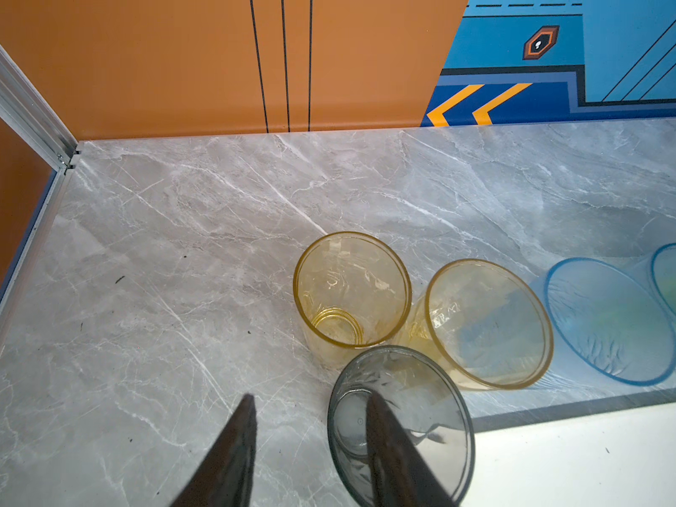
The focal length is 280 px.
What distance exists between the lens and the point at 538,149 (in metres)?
0.500

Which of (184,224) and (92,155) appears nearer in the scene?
(184,224)

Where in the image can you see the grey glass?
(412, 381)

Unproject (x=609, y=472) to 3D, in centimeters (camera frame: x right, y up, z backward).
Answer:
(25.1, -19.1, -29.5)

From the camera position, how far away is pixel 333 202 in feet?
1.340

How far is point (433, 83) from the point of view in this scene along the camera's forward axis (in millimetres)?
465

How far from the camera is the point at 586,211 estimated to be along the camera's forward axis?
447 mm

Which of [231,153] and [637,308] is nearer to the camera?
[637,308]

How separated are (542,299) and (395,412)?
0.413 feet

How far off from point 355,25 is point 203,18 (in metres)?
0.195

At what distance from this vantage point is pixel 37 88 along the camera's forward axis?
36.5cm

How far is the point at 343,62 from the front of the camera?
0.414 meters

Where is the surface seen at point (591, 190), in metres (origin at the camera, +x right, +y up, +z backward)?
(0.381, 0.089, -0.467)

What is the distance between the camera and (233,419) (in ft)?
0.262

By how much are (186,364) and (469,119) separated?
57.6cm

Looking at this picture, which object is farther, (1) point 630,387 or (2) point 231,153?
(2) point 231,153

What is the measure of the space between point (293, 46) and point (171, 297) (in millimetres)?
349

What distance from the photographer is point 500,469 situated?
28.4 cm
